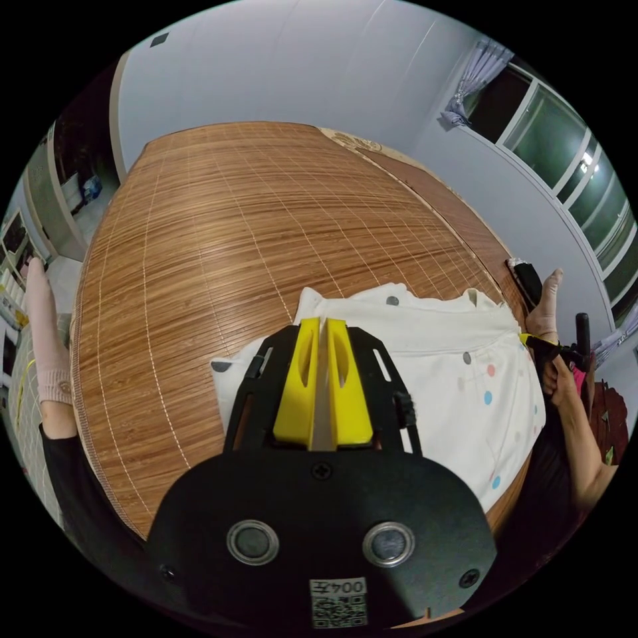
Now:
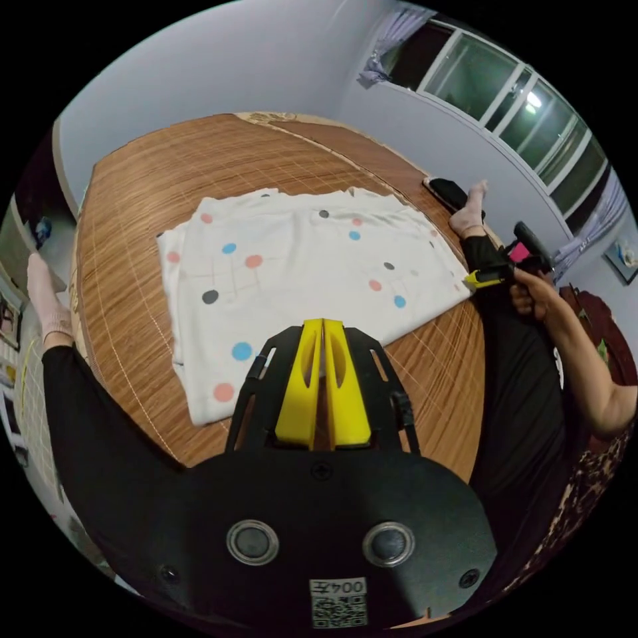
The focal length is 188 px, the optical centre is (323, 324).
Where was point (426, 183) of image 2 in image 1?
[511, 266]
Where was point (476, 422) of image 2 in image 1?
out of view
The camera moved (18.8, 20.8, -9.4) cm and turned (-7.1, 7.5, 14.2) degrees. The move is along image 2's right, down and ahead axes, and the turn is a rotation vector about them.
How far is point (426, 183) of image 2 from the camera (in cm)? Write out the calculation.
Match in image 1: (511, 266)
Lens distortion: too large to triangulate
Depth: about 81.7 cm
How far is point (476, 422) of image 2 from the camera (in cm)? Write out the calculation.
Match in image 1: out of view, so can't triangulate
Depth: about 34.2 cm
